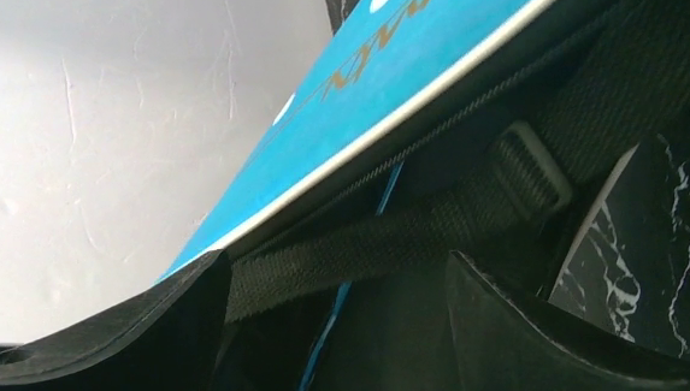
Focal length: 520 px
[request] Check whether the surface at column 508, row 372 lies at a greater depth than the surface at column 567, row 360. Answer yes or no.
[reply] Yes.
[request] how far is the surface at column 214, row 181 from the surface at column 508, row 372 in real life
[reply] My estimate is 613 mm.
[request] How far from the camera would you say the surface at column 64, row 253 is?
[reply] Around 609 mm.
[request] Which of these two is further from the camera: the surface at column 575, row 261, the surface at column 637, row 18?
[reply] The surface at column 575, row 261, I'd say.
